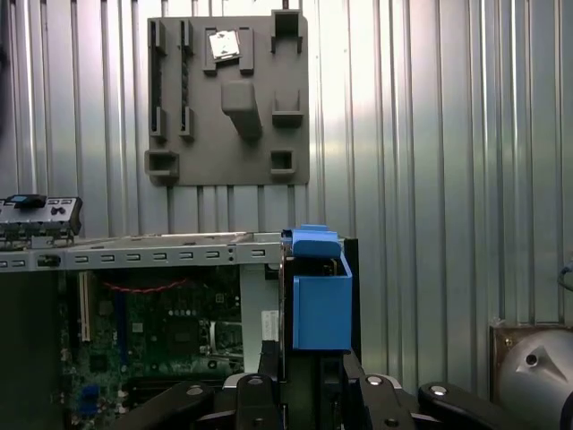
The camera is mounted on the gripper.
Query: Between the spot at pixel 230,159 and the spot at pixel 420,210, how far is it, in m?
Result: 0.258
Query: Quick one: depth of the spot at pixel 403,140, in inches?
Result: 18.4
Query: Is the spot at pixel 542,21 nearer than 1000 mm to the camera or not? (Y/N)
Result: Y
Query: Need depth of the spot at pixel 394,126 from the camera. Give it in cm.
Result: 46.9
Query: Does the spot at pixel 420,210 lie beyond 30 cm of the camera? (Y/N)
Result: Y
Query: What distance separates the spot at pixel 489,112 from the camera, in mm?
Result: 467
